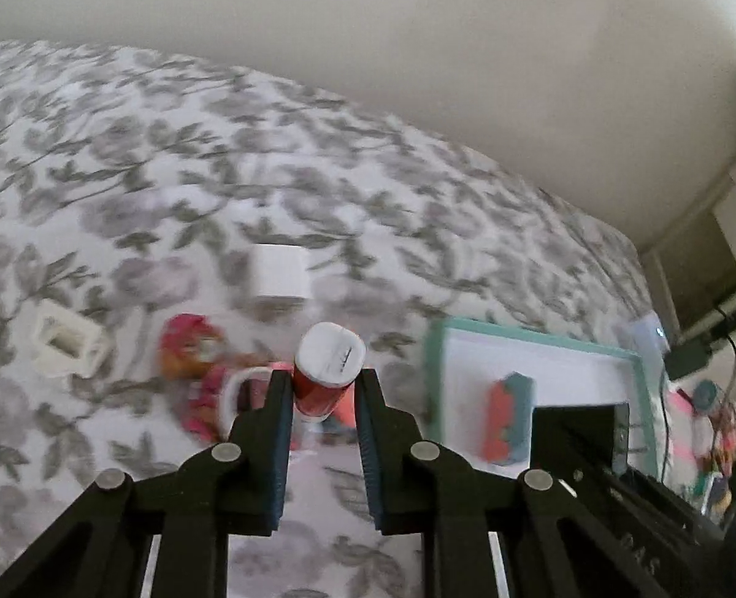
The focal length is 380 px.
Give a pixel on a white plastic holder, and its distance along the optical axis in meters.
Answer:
[66,341], 0.189 meters

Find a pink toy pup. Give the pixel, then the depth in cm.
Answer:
[188,346], 20.1 cm

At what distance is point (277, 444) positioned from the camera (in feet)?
0.272

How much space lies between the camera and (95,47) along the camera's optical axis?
35.0 cm

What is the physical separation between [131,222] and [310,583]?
0.964ft

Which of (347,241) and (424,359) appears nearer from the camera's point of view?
(424,359)

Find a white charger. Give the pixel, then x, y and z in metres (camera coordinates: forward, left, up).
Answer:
[281, 278], at (0.252, 0.059, 0.014)

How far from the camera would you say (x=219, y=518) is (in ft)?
0.196

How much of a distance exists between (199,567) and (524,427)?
0.245 meters

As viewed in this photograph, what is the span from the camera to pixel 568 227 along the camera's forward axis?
1.558 feet

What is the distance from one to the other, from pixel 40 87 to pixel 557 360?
68.3cm

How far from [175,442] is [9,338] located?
14.7cm

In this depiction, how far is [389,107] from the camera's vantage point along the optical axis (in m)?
0.477

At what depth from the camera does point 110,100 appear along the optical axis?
0.309 m

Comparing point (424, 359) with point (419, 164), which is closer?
point (424, 359)

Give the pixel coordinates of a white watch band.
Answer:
(230, 394)

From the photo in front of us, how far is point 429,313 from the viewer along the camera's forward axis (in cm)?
31.2

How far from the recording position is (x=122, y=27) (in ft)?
1.179

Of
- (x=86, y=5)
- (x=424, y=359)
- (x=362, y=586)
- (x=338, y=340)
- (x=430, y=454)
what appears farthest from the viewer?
(x=86, y=5)

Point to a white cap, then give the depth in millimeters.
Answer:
(328, 373), 108 millimeters

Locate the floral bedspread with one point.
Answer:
[13, 230]

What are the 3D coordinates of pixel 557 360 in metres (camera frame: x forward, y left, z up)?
(0.339, -0.190, -0.061)

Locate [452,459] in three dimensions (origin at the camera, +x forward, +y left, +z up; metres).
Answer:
(0.079, -0.020, -0.036)
